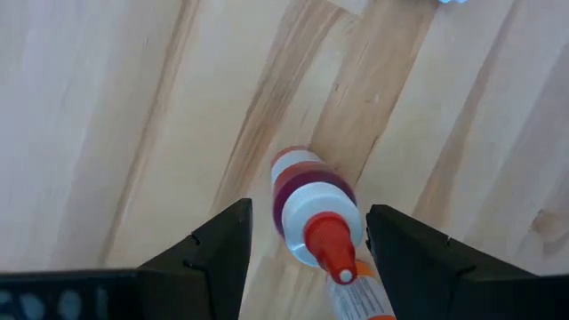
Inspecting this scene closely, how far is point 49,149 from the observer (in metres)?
0.19

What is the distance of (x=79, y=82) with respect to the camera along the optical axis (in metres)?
0.19

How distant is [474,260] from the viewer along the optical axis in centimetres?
6.5

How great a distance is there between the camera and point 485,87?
19.3 cm

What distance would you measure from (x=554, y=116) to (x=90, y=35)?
1.048ft

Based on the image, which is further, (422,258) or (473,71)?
(473,71)

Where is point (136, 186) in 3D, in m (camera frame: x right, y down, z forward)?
(-0.106, 0.017, 0.202)

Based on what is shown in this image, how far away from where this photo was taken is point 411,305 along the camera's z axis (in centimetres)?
7.8

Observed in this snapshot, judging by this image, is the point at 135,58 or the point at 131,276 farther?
the point at 135,58

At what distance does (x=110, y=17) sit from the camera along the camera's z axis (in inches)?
7.32

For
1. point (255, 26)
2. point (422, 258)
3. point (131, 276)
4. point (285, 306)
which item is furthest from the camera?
point (285, 306)

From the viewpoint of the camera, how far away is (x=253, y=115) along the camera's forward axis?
0.19m

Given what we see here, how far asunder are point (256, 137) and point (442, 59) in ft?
0.44

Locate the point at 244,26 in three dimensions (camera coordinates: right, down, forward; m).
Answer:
(-0.027, -0.088, 0.184)

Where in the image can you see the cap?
[308,212]

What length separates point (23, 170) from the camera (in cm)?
19.3

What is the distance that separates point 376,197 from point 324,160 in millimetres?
47

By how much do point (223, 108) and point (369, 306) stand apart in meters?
0.15
